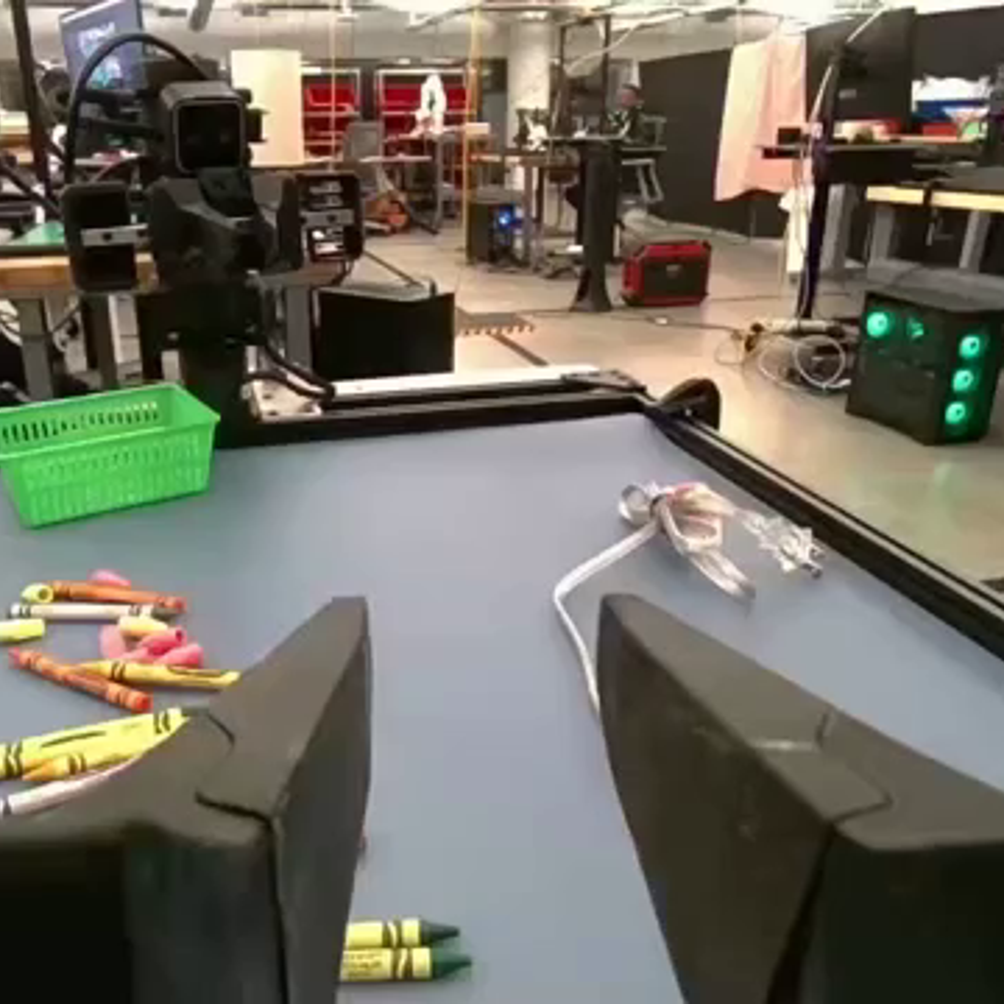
distant one of the yellow crayon at [140, 673], the green tray: green tray
real distance the green tray at [104, 450] to the yellow-green crayon at [372, 963] (centimeters): 41
the green tray_width (centimeters): 13
the yellow-green crayon at [372, 963] depth value (centimeters): 28
